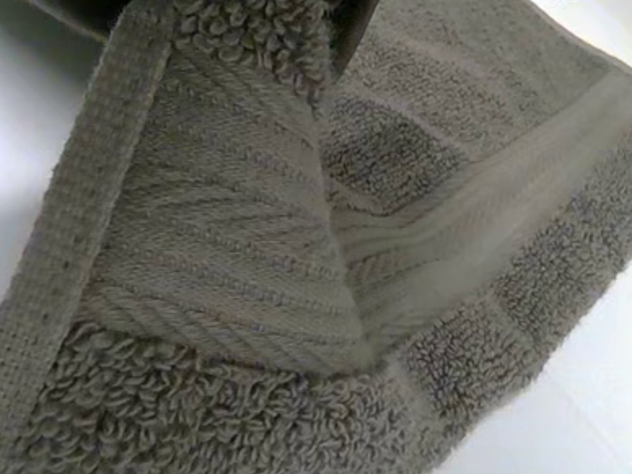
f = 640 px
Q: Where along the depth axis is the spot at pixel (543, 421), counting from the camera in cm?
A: It's about 19.2 centimeters away.
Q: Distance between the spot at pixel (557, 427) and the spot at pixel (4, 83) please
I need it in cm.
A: About 18.3 centimeters.
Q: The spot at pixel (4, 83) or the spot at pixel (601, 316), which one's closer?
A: The spot at pixel (4, 83) sits closer.
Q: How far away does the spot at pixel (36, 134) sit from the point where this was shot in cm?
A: Around 16.2 centimeters.
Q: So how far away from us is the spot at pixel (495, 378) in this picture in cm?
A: Approximately 16.9 centimeters.
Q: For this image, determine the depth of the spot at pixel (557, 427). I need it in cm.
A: Estimated at 19.4 centimeters.
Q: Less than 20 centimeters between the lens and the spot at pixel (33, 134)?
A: yes
